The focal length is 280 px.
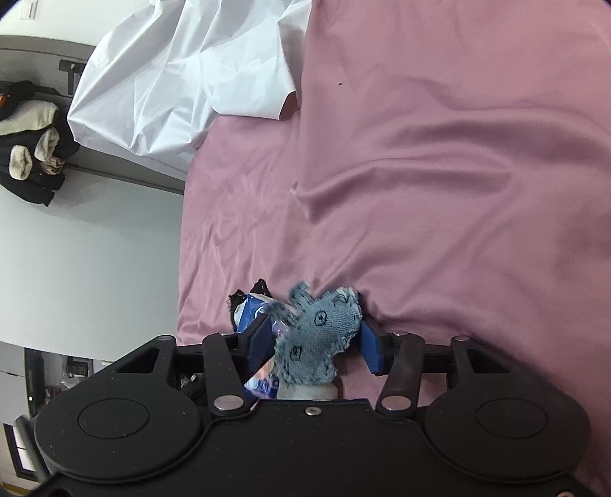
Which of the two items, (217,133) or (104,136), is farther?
(104,136)

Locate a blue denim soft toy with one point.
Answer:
(317,336)

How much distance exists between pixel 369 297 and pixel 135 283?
1.36 meters

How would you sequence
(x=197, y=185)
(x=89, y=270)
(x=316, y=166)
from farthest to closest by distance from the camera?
(x=89, y=270) > (x=197, y=185) > (x=316, y=166)

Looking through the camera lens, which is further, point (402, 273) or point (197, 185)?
point (197, 185)

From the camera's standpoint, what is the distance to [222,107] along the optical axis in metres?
0.36

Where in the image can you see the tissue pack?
(253, 309)

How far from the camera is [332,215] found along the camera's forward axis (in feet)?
0.58

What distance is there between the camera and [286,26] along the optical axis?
228 mm

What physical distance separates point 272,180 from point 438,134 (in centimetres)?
16.0

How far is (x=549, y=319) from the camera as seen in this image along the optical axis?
70mm

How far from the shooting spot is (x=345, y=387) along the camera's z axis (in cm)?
13.2

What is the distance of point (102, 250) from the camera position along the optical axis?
1.10 meters

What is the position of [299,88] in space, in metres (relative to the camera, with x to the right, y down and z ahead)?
(-0.012, -0.144, 0.222)

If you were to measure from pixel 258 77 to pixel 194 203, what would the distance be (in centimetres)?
23.9

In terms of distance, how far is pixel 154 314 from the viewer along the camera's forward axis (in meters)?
1.19

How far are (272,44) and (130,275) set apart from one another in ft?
4.07

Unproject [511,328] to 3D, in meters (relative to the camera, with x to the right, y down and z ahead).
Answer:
(0.070, 0.027, 0.081)

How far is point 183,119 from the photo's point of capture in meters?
0.45
